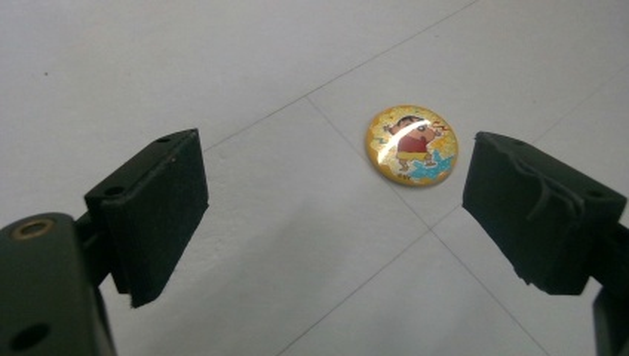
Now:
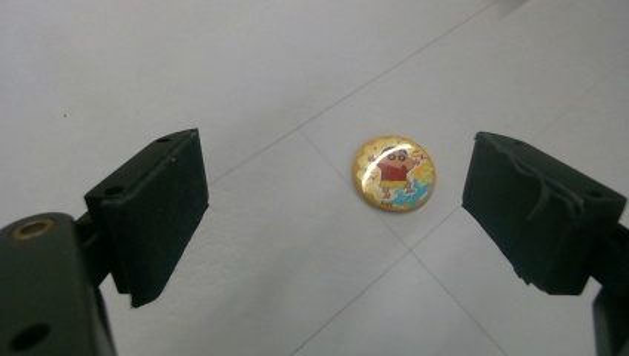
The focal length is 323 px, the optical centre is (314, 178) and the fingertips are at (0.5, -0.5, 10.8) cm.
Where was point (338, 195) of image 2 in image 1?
[349, 166]
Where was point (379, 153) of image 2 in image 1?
[395, 122]
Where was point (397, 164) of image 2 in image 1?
[415, 135]
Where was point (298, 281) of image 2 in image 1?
[304, 259]
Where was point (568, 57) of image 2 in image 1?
[598, 34]
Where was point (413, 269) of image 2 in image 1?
[433, 249]
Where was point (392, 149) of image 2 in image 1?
[410, 118]
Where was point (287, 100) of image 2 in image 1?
[293, 66]
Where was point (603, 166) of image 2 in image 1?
out of view
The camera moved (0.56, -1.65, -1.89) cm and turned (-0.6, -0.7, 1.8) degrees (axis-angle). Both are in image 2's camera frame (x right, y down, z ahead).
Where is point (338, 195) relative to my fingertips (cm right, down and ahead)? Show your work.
In image 1: (349, 166)
Lens distortion: small
Without the rotation = (349, 166) rotated by (0.6, 0.7, -1.8) degrees = (353, 161)
Shift in y = 161 - 195 = -34 px
Pixels from centre = 161 - 178 = -17 px
Depth = (focal length · move down - pixels from centre · move ahead) / shift = (323 · (-1.65) - (-17) · (-1.89)) / (-34) = (-532.95 - 32.13) / (-34) = -565.08 / (-34) = 16.6 cm
Right of the camera = (x - centre x) · depth / focal length = (338 - 314) · 16.6 / 323 = 1.2 cm
Down from the camera = (y - centre y) · depth / focal length = (195 - 178) · 16.6 / 323 = 0.9 cm
From the fingertips = (right, down, depth) - fingertips = (1.2, 0.9, 16.6) - (0.5, -0.5, 10.8) = (0.7, 1.4, 5.8) cm
Would closing now pinch that exact spot? no
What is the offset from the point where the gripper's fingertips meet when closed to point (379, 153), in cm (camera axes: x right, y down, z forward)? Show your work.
In image 1: (395, 122)
Lens distortion: small
Without the rotation = (395, 122) rotated by (0.6, 0.7, -1.8) degrees = (398, 116)
Shift in y = 116 - 153 = -37 px
Pixels from centre = 116 - 178 = -62 px
Depth = (focal length · move down - pixels from centre · move ahead) / shift = (323 · (-1.65) - (-62) · (-1.89)) / (-37) = (-532.95 - 117.18) / (-37) = -650.13 / (-37) = 17.6 cm
Right of the camera = (x - centre x) · depth / focal length = (379 - 314) · 17.6 / 323 = 3.5 cm
Down from the camera = (y - centre y) · depth / focal length = (153 - 178) · 17.6 / 323 = -1.4 cm
From the fingertips = (right, down, depth) - fingertips = (3.5, -1.4, 17.6) - (0.5, -0.5, 10.8) = (3.0, -0.9, 6.8) cm
Would closing now pinch that exact spot? no
